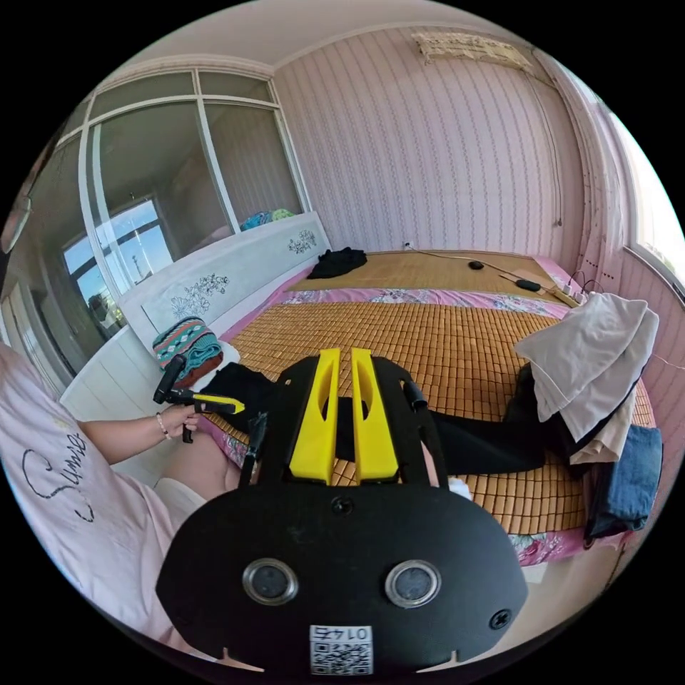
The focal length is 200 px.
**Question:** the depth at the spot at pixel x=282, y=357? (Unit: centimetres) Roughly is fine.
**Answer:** 103 cm or so.

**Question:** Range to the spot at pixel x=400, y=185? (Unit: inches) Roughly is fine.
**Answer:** Its depth is about 67 in.

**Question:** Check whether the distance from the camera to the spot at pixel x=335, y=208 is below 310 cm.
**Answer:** Yes.

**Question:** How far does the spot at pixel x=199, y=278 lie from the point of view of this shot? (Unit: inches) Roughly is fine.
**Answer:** It's about 50 in away.

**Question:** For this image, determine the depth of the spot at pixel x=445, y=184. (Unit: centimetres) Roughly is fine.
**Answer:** Close to 150 cm.

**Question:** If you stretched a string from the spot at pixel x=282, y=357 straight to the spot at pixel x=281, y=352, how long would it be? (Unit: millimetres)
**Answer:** The distance is about 56 mm.

